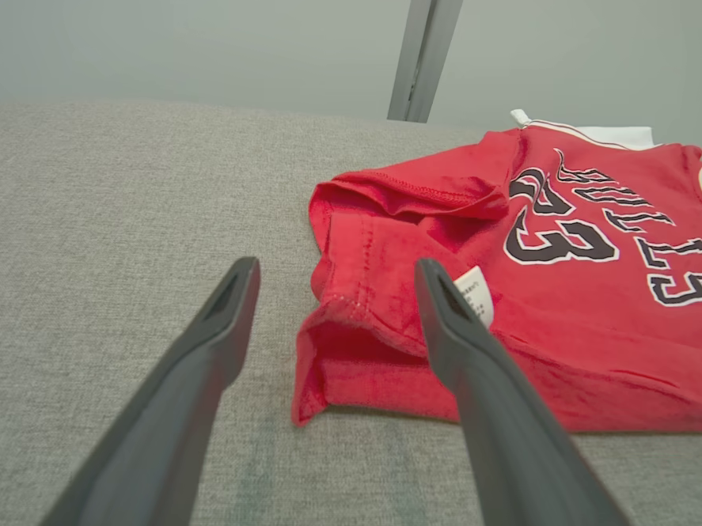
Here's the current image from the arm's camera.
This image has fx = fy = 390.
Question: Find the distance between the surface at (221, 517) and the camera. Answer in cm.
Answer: 12.8

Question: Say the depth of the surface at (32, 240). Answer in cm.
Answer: 19.4

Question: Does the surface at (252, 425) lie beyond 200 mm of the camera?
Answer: No.

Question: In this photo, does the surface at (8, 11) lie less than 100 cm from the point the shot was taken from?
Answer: Yes.

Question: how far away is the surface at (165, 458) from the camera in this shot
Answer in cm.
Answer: 6.0

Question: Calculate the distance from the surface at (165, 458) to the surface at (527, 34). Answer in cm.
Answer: 76.4

